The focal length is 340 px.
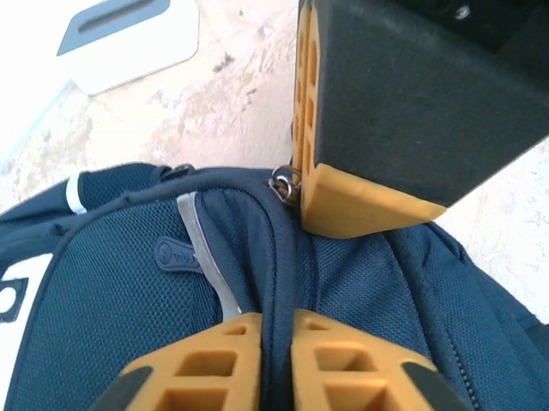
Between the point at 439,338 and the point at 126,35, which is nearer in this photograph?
the point at 439,338

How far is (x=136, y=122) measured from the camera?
0.401 metres

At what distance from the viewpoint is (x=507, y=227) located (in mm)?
216

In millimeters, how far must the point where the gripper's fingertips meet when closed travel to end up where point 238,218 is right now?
37

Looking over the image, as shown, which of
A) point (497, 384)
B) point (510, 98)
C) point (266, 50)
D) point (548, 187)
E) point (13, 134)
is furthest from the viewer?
point (13, 134)

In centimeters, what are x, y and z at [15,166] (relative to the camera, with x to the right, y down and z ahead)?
(-33.9, -4.9, 43.9)

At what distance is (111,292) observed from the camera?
0.422ft

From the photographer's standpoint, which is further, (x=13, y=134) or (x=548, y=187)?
(x=13, y=134)

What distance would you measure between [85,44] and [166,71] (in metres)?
0.100

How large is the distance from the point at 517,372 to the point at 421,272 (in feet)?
0.144

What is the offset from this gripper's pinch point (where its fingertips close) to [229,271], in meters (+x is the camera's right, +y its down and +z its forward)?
(-0.014, -0.012, 0.016)

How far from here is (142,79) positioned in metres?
0.445

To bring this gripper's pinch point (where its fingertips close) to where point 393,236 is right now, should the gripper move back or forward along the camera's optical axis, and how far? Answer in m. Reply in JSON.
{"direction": "forward", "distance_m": 0.028}

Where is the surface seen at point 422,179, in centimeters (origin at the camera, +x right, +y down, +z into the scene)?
(3.6, -0.6, 7.8)

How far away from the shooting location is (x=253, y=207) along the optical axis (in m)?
0.105

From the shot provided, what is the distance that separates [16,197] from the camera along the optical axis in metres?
0.403

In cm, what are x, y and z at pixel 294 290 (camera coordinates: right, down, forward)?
(0.6, 2.1, 8.2)

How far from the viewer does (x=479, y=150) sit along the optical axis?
7.4 cm

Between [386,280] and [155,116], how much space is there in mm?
358

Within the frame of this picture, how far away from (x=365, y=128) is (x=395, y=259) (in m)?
0.063

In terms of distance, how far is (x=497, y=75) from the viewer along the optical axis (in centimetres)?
6.5

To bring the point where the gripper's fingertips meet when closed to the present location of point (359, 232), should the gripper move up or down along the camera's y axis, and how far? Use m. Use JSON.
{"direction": "up", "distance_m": 0.025}

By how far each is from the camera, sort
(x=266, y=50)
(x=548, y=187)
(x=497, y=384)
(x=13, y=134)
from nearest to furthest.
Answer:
(x=497, y=384) → (x=548, y=187) → (x=266, y=50) → (x=13, y=134)

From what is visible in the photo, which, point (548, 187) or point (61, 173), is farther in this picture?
point (61, 173)

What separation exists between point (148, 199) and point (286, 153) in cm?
18.5

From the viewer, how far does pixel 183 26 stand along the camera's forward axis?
0.406 m

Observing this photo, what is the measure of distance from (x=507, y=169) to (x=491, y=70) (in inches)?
8.25
